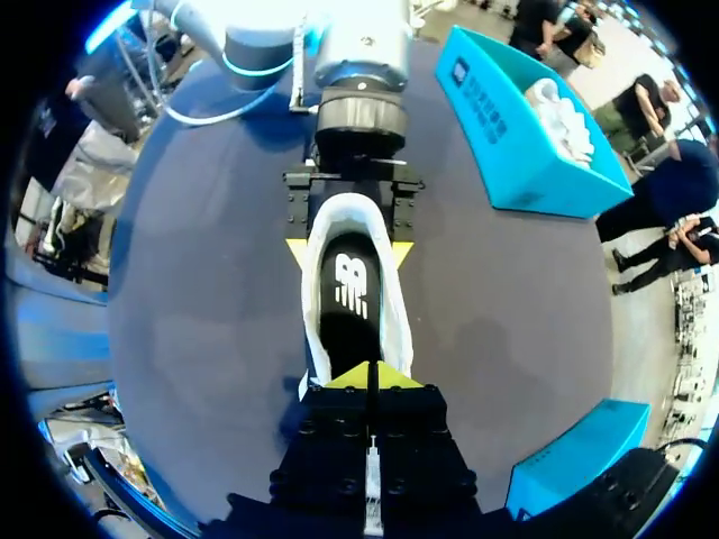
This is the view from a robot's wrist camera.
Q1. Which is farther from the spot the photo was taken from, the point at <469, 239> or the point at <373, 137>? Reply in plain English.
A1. The point at <469, 239>.

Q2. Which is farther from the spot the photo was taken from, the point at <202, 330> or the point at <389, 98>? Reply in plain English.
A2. The point at <202, 330>.

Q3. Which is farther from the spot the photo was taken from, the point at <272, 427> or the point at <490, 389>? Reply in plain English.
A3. The point at <490, 389>.

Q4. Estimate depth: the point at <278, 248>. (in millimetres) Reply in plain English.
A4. That's 255 millimeters.

